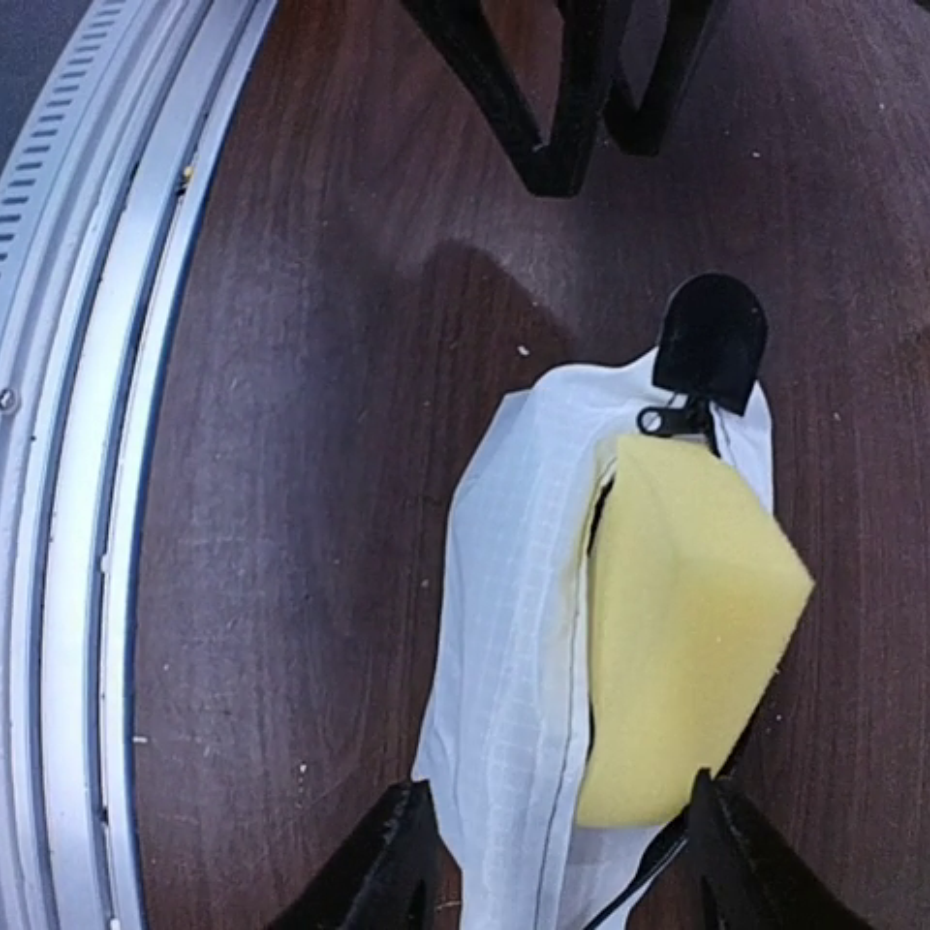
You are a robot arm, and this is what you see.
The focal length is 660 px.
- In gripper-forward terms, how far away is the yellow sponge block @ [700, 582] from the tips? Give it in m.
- 0.042 m.
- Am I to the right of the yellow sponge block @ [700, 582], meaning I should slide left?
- No.
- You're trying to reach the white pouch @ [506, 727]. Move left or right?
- Left.
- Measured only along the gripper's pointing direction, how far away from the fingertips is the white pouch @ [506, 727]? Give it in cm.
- 4.8 cm.
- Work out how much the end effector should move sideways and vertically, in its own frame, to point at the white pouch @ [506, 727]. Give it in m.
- Left by 0.013 m; down by 0.031 m.
